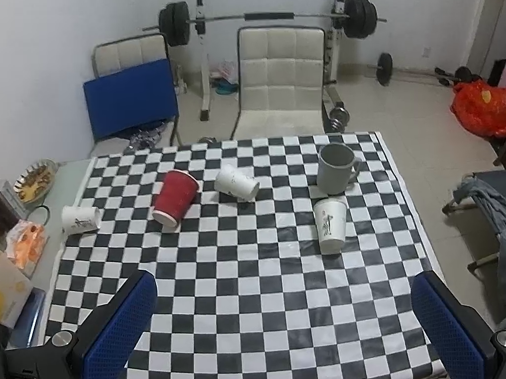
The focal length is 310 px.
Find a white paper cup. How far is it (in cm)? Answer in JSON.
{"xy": [231, 181], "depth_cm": 69.5}
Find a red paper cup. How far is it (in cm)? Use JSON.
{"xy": [179, 189], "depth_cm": 65.5}
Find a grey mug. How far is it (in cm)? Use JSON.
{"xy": [339, 165], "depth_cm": 74.1}
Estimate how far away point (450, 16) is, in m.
2.25
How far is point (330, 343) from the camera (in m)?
0.51
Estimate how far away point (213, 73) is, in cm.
238.0
